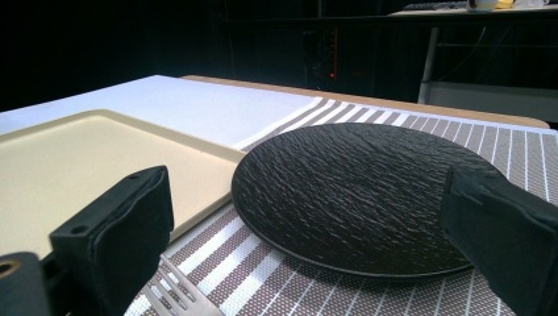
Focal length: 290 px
distance from camera to the tray at x=79, y=158 in metres? Write 'can't see it' for anything that's not in the picture. -> 0.337
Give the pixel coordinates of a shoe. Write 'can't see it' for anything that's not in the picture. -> can't see it
